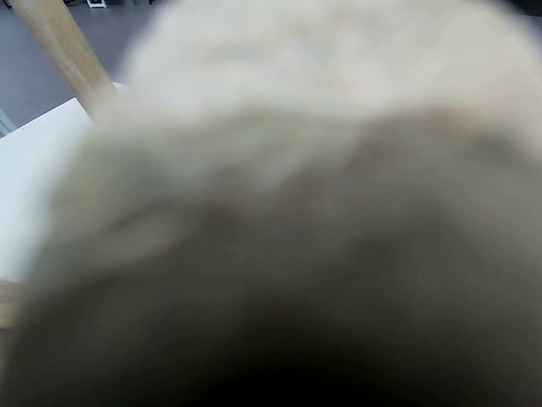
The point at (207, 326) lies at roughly 44 millimeters from the camera.
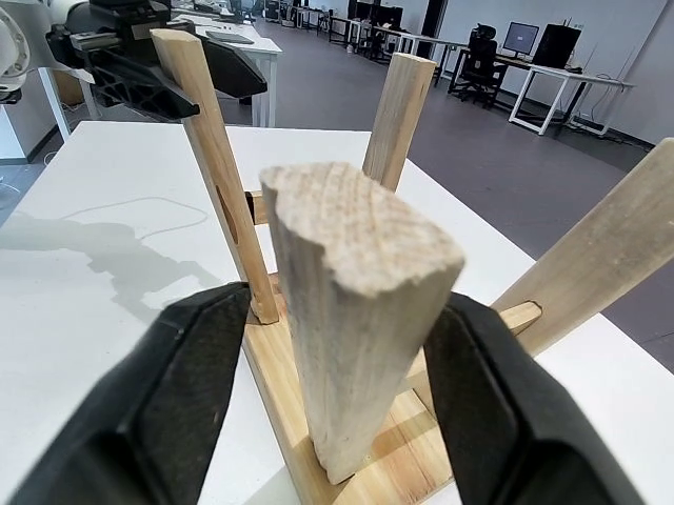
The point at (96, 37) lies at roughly 191 millimeters from the camera.
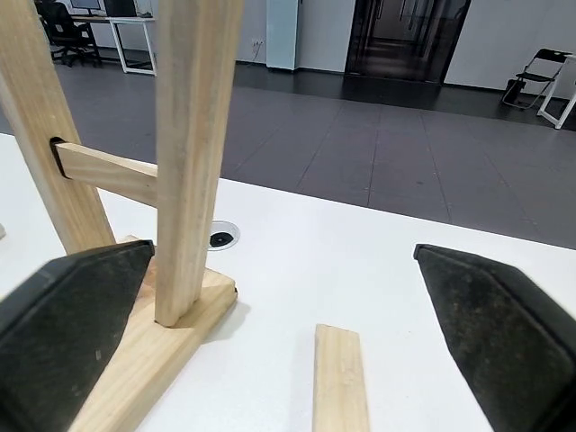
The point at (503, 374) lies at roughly 58 millimeters from the camera.
